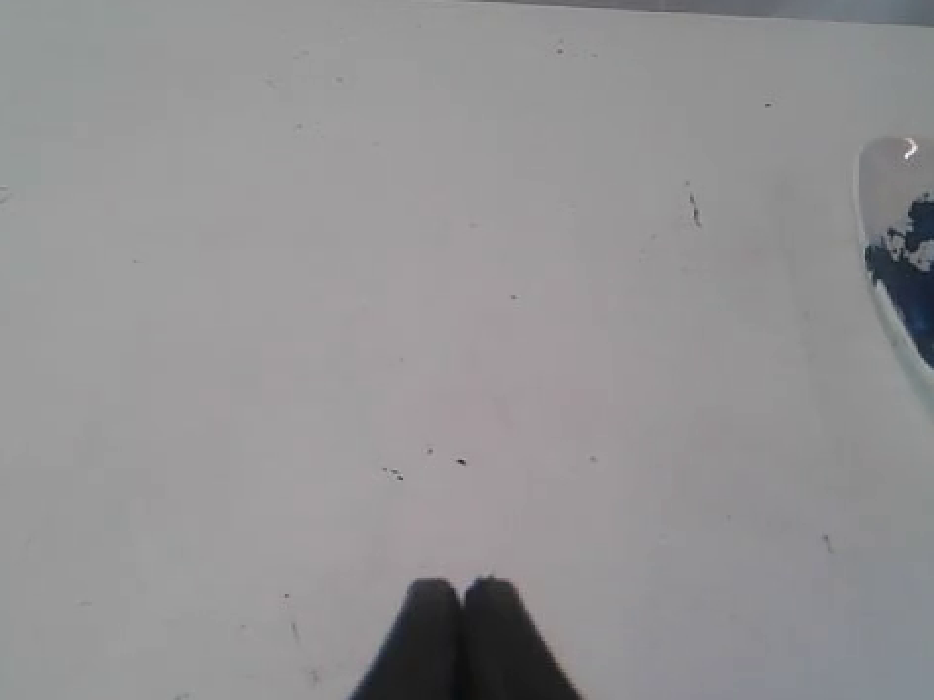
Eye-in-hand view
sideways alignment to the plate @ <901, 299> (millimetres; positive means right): 176
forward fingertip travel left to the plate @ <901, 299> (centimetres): 27
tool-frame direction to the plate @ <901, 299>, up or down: down
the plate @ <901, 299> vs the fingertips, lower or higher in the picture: higher
